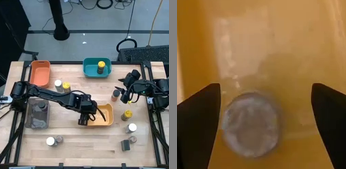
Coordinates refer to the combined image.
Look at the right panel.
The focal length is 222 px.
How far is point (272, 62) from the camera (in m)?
0.189
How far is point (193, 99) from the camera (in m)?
0.087
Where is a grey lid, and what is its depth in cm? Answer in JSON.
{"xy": [252, 124], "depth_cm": 13.2}
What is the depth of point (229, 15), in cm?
19.5
